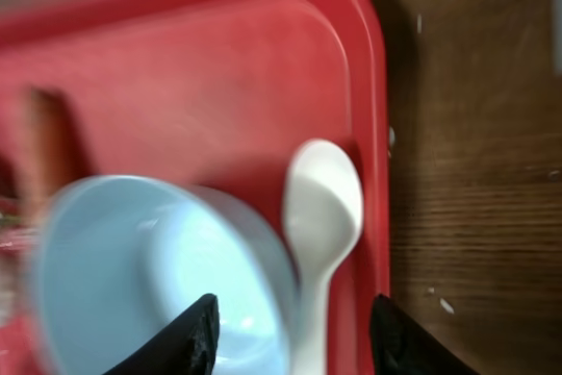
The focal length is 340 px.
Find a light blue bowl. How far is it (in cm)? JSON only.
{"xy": [150, 244], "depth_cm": 14.9}
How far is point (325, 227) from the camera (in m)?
0.127
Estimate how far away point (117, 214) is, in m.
0.138
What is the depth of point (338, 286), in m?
0.135
